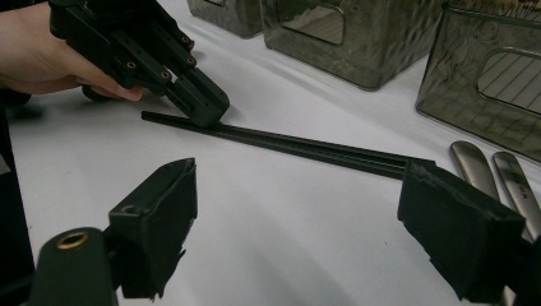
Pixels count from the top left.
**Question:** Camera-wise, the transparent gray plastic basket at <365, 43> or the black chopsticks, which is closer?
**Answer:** The black chopsticks.

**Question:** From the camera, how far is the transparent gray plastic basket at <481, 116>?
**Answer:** Approx. 17.7 cm.

